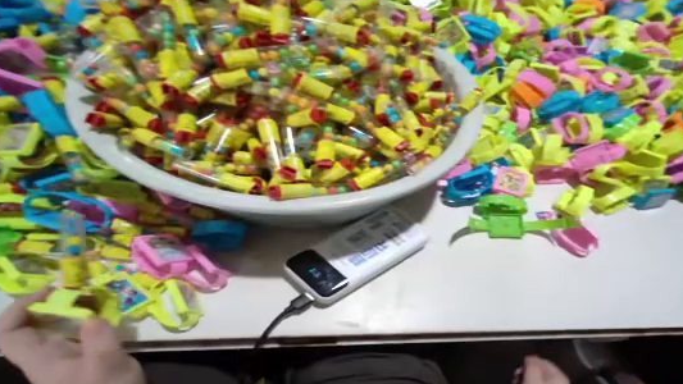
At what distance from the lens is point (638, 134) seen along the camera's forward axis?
451 millimetres

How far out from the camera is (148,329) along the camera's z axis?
1.208ft

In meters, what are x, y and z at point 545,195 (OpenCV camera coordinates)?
(0.264, 0.005, 0.489)

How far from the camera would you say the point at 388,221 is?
41.4cm

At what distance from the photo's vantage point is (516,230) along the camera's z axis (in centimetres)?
43.5

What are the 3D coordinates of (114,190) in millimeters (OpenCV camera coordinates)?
(-226, 2, 446)

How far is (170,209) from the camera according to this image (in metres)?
0.424

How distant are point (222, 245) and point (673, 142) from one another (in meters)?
0.537

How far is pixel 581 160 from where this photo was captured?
47.9 cm

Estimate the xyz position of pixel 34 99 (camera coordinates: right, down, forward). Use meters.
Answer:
(-0.254, -0.099, 0.394)

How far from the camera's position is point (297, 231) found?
41.3 cm

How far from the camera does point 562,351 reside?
0.854m

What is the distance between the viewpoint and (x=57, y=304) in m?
0.258
